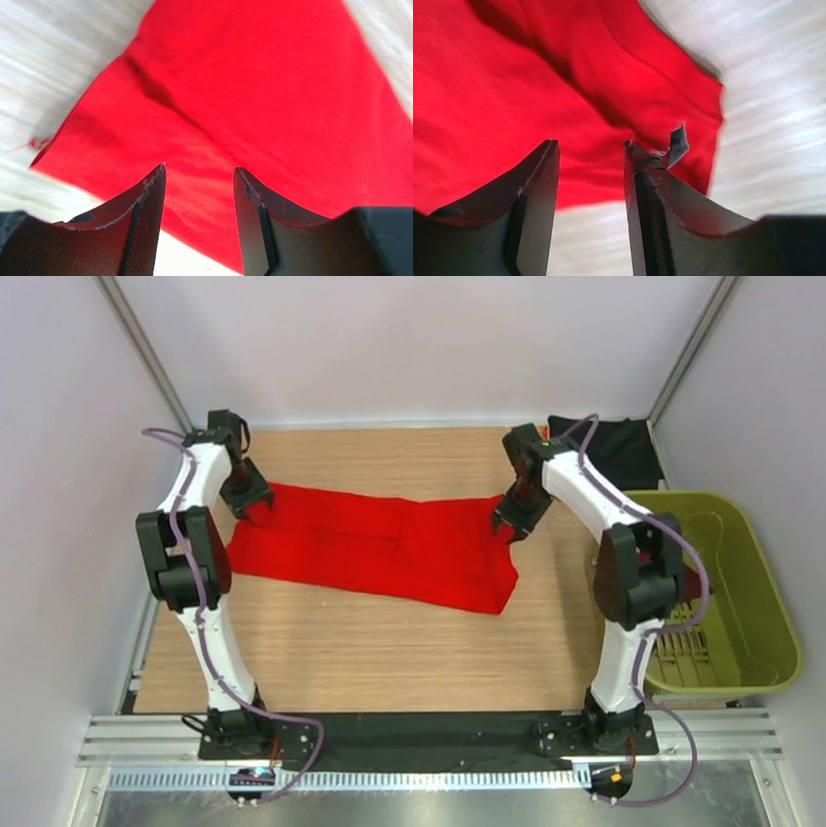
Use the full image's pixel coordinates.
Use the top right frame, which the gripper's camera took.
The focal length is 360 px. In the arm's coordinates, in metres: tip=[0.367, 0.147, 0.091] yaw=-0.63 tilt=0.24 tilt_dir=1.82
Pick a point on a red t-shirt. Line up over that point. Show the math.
Red t-shirt: pixel (439, 52)
Spot straight below the gripper: (616, 52)
Error right in the image ≈ -0.112 m
Error up in the image ≈ -0.012 m
Image right, in the arm's axes = (cos(yaw), sin(yaw)) = (cos(-0.63), sin(-0.63)) = (0.808, -0.589)
Image up, in the arm's axes = (-sin(yaw), cos(yaw)) = (0.589, 0.808)
Move = error right · image right + error up · image up = -0.112 · (0.808, -0.589) + (-0.012) · (0.589, 0.808) = (-0.098, 0.056) m
New position = tip + move = (0.367, 0.147) + (-0.098, 0.056) = (0.269, 0.203) m
Distance to move = √((-0.098)² + 0.056²) = 0.113 m
Lined up before moving (within 0.02 m)? 0.113 ≥ 0.02, so no
